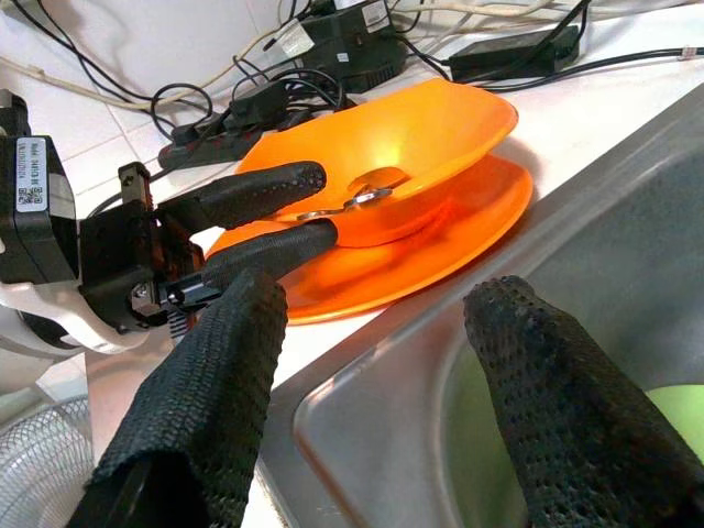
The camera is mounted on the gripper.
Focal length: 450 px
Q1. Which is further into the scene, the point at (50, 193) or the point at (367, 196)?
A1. The point at (367, 196).

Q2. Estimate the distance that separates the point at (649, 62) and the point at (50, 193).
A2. Around 0.472 m.

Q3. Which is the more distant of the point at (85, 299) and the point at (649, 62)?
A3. The point at (649, 62).

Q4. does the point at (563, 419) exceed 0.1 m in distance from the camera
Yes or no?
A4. No.

